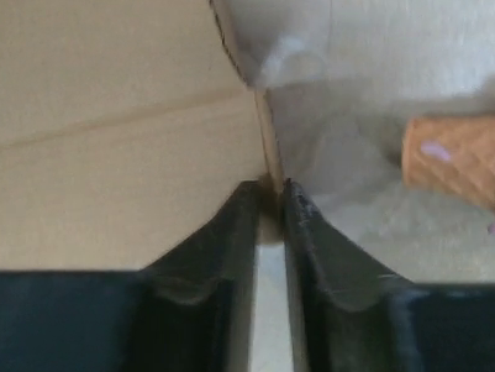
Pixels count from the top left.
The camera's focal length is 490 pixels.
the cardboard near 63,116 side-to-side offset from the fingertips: left: 7 centimetres
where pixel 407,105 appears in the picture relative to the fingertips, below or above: above
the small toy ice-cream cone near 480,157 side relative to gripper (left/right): right
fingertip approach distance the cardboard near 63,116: 3 centimetres
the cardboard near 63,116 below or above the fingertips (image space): above
